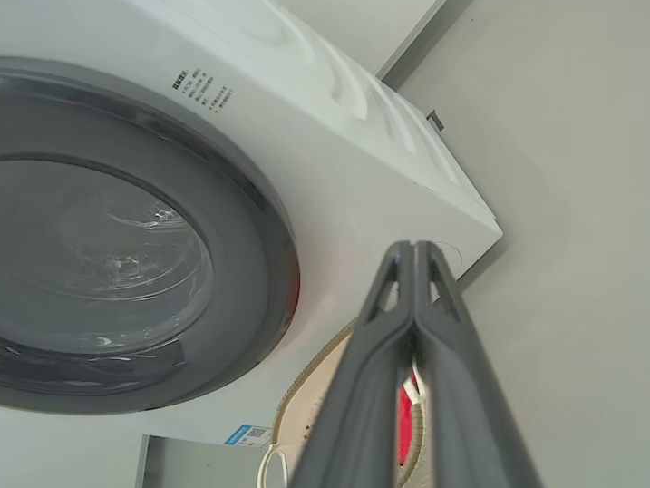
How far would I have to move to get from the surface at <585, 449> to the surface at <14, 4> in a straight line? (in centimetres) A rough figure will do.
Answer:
68 centimetres
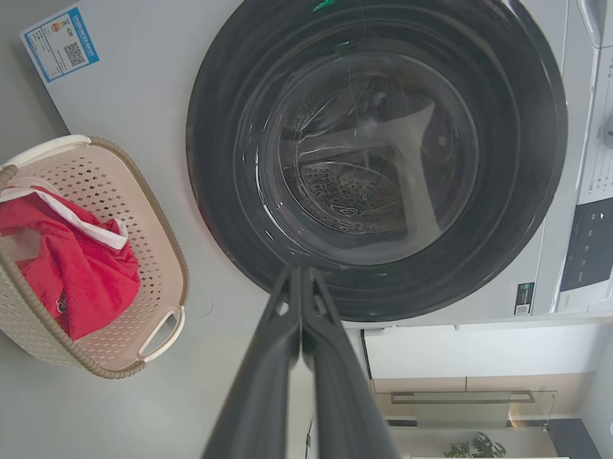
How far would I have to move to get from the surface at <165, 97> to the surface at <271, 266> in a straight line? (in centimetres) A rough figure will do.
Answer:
29 centimetres
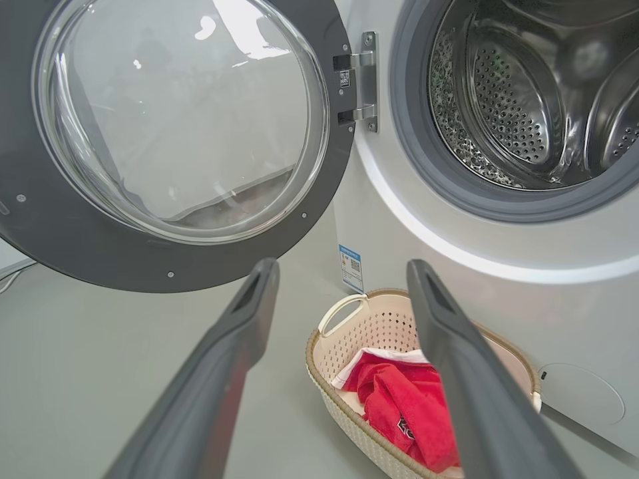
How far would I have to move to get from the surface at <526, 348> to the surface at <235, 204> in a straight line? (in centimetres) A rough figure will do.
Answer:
47 centimetres
